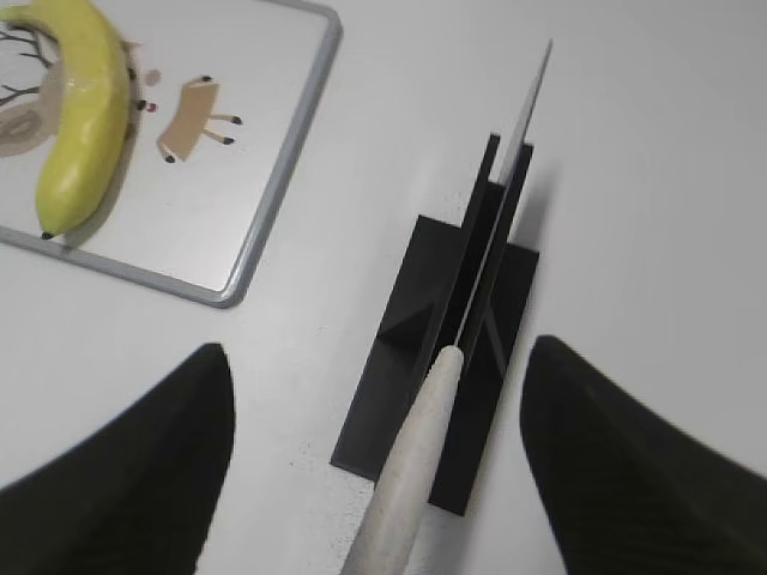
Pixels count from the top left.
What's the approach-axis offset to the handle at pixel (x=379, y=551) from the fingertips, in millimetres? ~31 millimetres.
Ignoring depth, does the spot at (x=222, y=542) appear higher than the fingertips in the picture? No.
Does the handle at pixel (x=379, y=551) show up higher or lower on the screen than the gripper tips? Lower.
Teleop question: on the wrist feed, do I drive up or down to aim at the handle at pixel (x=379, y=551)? Down.
